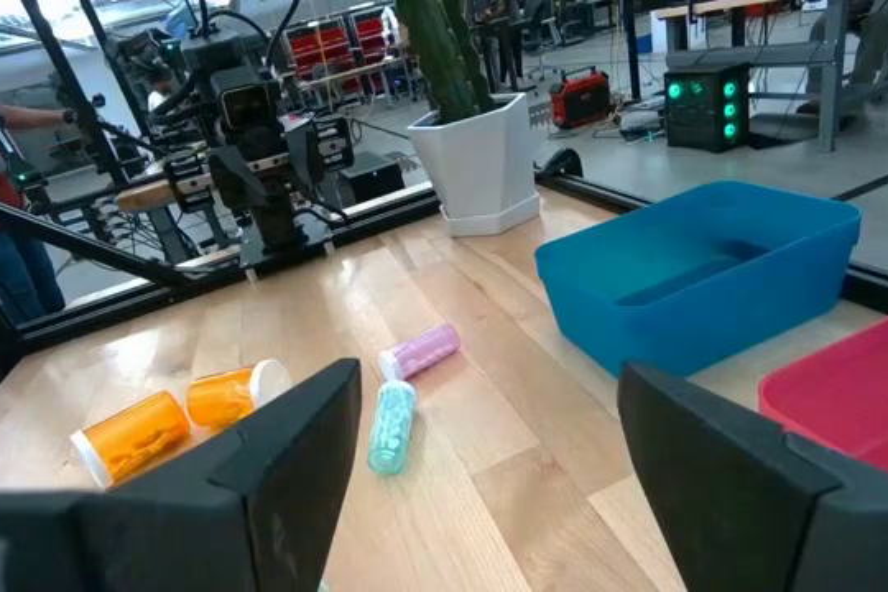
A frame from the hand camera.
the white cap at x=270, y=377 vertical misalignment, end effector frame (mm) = down by 144
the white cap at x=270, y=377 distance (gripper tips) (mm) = 329
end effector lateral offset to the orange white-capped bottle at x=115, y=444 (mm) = left by 249
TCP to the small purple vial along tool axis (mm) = 280
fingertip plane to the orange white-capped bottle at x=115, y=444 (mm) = 216
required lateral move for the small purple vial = left
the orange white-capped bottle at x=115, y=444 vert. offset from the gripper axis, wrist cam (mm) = down by 176
